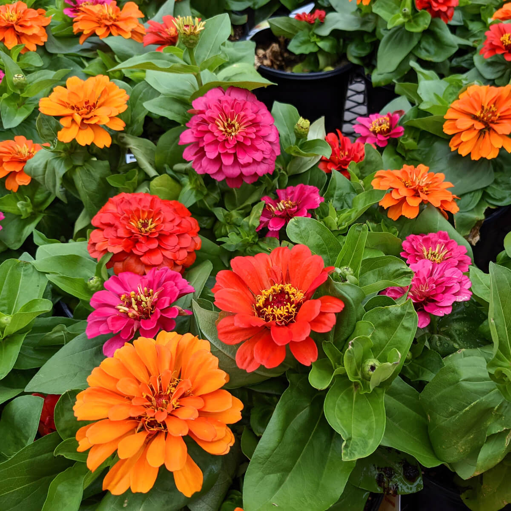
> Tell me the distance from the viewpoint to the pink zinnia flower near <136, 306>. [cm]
40.5 cm.
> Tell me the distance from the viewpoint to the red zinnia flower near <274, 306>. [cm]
37.2 cm.
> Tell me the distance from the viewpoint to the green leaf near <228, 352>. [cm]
39.3 cm.
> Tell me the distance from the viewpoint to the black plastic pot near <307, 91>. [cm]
77.2 cm.
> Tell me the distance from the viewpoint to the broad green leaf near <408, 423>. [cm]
39.0 cm.
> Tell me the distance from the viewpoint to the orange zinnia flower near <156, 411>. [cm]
34.4 cm.
